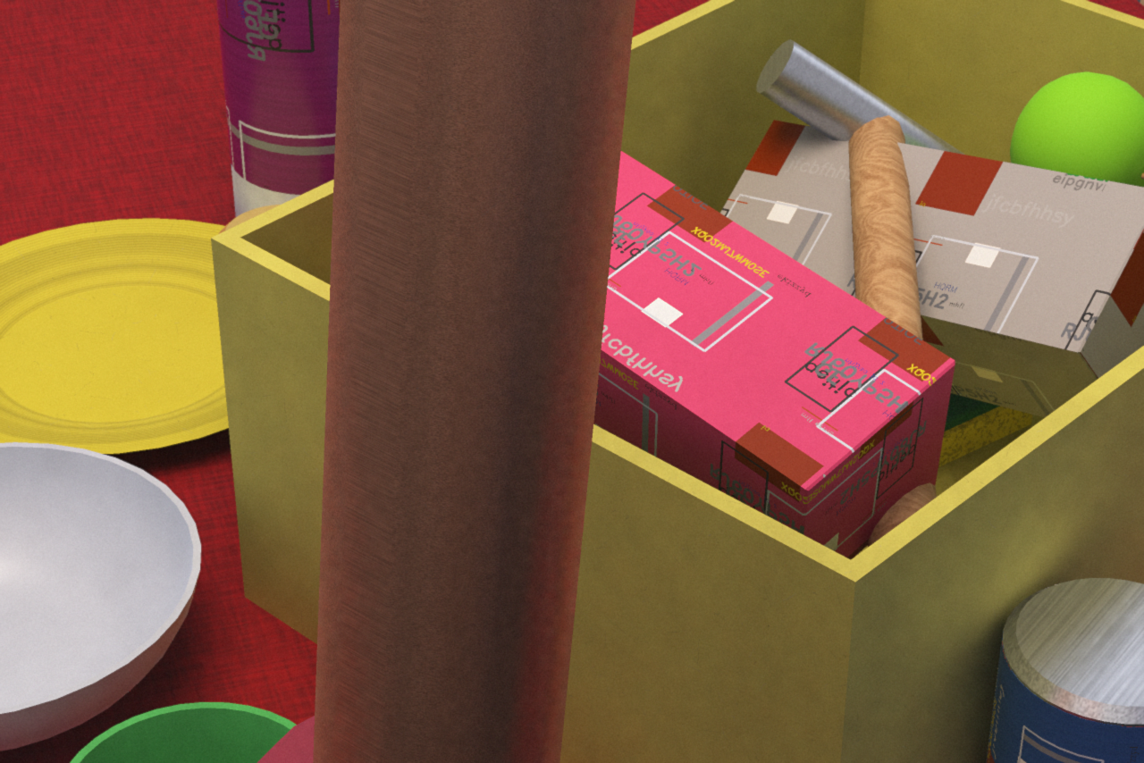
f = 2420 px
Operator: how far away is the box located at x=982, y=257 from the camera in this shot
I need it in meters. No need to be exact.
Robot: Roughly 0.97 meters
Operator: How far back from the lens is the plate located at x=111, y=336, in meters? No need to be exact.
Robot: Roughly 1.15 meters
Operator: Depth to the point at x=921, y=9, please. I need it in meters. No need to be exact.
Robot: Roughly 1.13 meters
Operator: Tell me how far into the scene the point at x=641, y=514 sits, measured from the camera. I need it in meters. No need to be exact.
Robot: Roughly 0.79 meters
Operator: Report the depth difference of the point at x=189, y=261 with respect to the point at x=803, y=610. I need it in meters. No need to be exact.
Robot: Roughly 0.45 meters
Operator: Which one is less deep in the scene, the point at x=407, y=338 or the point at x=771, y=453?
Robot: The point at x=407, y=338
